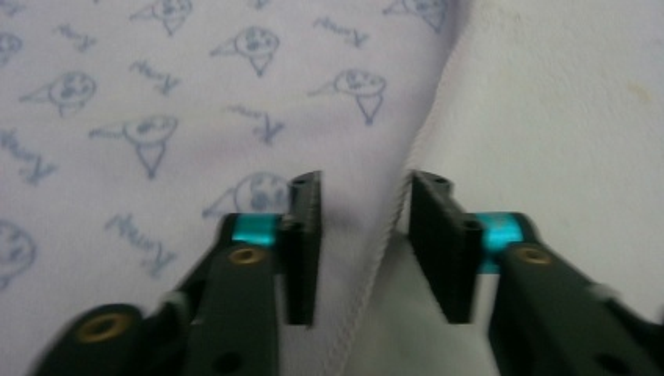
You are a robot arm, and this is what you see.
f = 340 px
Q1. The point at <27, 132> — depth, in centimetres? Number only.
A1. 12.8

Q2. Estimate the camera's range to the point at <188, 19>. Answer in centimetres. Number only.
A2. 16.0

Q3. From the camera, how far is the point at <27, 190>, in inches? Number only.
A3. 4.3

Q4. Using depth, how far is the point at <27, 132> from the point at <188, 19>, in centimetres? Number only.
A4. 8.2

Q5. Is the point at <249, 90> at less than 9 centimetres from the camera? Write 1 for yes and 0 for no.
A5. 0

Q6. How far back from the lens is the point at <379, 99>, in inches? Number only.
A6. 4.6

